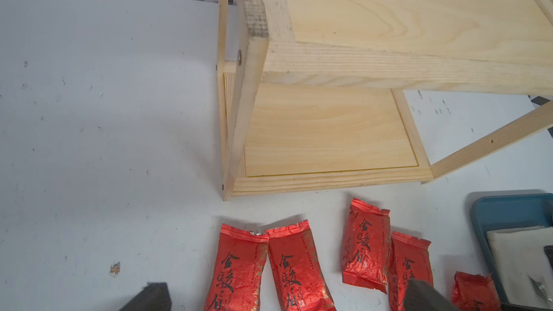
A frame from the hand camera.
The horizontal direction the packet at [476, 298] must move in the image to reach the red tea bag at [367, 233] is left.
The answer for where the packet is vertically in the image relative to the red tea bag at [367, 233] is down.
